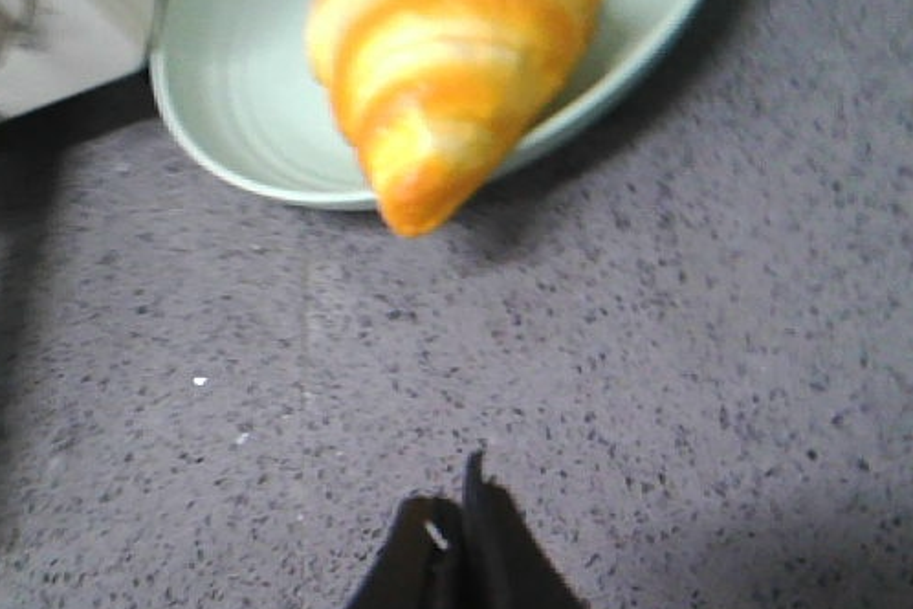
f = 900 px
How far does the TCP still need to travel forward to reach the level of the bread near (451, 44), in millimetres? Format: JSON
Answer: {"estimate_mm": 126}
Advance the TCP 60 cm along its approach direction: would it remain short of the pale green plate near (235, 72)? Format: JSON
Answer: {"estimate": false}
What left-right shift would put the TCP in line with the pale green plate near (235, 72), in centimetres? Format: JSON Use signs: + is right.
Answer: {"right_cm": -7.7}
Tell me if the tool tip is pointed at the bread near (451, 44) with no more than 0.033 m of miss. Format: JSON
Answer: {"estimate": false}
